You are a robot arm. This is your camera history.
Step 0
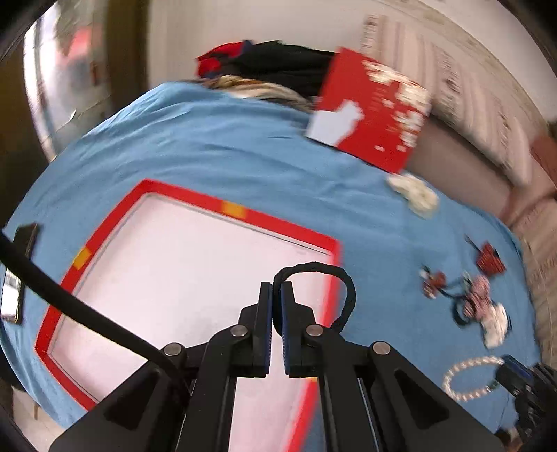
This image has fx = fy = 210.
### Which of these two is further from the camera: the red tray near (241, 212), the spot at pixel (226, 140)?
The spot at pixel (226, 140)

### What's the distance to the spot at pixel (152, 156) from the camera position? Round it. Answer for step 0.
~30 centimetres

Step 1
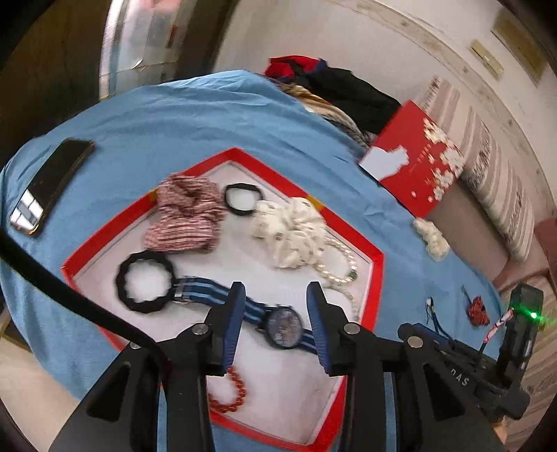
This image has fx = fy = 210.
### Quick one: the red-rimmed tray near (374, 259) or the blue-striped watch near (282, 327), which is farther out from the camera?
The red-rimmed tray

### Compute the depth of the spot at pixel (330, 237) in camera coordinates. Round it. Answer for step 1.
~27 centimetres

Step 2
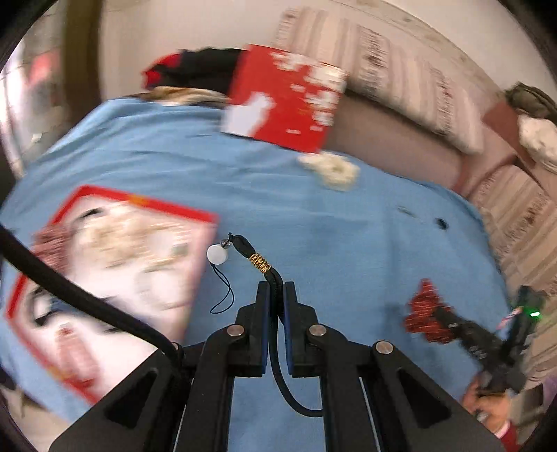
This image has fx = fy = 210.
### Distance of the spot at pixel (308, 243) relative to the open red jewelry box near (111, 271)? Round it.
~27 centimetres

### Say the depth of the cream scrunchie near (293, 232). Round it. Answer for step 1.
~22 centimetres

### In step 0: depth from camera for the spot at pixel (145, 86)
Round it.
~68 centimetres

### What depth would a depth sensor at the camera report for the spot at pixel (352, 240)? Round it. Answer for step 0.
~28 centimetres

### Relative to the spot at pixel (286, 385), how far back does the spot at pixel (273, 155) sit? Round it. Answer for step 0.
~20 centimetres

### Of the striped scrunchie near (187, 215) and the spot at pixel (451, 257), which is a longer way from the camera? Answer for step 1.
The spot at pixel (451, 257)

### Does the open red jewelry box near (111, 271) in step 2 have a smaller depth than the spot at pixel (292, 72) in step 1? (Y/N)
Y

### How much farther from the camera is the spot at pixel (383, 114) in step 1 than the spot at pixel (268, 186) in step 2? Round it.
22 centimetres

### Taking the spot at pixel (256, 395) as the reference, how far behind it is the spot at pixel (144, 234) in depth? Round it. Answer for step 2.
~8 centimetres

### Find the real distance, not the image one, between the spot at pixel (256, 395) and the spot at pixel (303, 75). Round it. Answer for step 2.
~56 centimetres

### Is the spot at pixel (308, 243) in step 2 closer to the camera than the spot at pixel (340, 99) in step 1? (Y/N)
Y

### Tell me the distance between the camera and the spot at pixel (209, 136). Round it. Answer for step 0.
~36 centimetres

